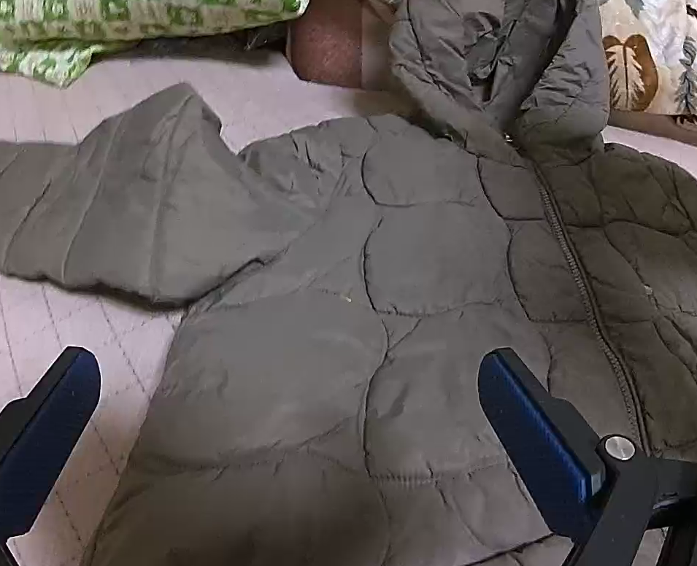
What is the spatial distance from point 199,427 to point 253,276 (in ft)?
0.321

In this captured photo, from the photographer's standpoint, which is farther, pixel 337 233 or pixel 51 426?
pixel 337 233

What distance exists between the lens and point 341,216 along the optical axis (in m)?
0.298

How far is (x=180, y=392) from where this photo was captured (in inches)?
7.56

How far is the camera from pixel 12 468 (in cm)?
6.0

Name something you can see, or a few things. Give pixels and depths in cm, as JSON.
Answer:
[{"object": "grey-brown quilted hooded jacket", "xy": [441, 303], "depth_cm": 25.3}]

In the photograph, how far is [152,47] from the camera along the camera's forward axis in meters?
0.524

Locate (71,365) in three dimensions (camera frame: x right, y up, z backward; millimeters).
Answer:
(-64, -22, -91)

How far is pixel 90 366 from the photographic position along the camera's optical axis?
100 mm

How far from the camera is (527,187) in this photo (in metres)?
0.351

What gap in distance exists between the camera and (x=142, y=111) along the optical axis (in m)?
0.296

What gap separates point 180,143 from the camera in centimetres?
26.2

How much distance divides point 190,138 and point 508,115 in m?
0.351

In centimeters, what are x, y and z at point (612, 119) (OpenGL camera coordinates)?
(39.1, 21.6, -53.8)

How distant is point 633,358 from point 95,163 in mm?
399

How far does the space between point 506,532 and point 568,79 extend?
16.66 inches

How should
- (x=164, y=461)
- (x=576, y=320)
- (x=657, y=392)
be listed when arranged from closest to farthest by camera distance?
(x=164, y=461), (x=657, y=392), (x=576, y=320)

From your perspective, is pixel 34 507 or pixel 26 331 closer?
pixel 34 507
